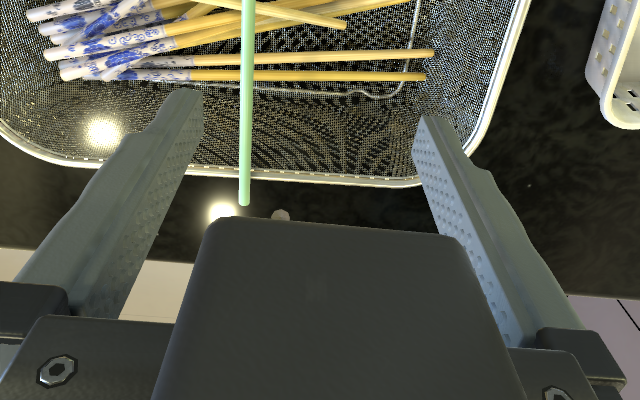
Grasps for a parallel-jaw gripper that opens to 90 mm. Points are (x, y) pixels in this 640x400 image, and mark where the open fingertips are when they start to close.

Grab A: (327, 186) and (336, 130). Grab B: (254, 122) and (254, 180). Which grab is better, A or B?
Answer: A

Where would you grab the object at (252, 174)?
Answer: [[348, 142], [348, 172]]

